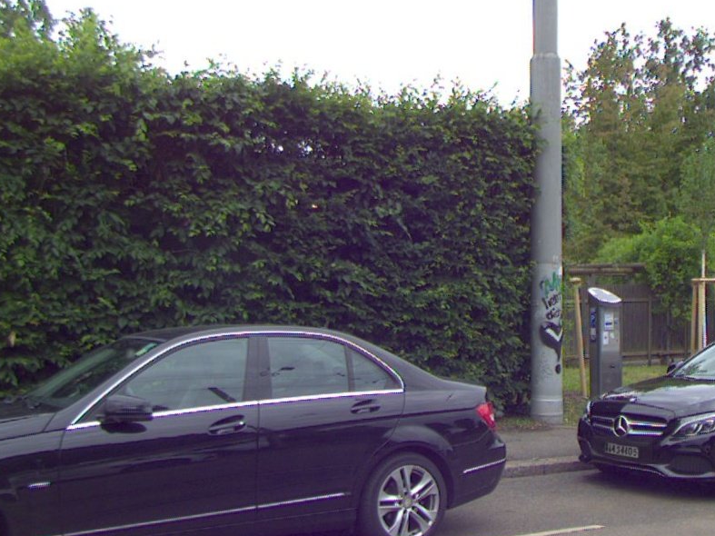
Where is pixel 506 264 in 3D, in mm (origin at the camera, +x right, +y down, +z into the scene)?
(1879, -35, 11177)

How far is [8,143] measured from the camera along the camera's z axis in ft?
27.1

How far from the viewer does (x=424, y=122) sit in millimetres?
10873

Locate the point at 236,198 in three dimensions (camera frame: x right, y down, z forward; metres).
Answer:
(-1.24, -0.69, 9.42)

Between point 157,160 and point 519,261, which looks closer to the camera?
point 157,160

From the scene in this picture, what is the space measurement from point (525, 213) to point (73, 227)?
218 inches

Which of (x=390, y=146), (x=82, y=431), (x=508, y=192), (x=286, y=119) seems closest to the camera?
(x=82, y=431)

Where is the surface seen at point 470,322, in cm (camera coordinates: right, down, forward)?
(141, 65, 1105)

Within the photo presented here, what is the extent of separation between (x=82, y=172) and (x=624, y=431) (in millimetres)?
5578

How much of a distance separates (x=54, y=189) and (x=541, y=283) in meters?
5.87

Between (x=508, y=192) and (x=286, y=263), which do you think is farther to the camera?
(x=508, y=192)

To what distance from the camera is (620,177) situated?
98.9 ft

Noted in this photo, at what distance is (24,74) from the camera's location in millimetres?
8502

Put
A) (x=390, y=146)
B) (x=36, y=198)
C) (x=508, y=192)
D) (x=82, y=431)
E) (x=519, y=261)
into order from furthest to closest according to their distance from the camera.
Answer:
(x=519, y=261) > (x=508, y=192) > (x=390, y=146) > (x=36, y=198) > (x=82, y=431)

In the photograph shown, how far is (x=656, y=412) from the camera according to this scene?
7672mm

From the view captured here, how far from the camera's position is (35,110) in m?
8.46

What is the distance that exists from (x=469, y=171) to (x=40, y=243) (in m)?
5.34

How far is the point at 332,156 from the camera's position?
436 inches

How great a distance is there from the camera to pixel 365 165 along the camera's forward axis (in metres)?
10.5

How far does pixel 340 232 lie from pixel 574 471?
3870mm

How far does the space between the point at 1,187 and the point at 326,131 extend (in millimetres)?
3460

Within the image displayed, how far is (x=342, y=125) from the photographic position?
33.4 feet

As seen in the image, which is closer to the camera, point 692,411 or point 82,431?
point 82,431
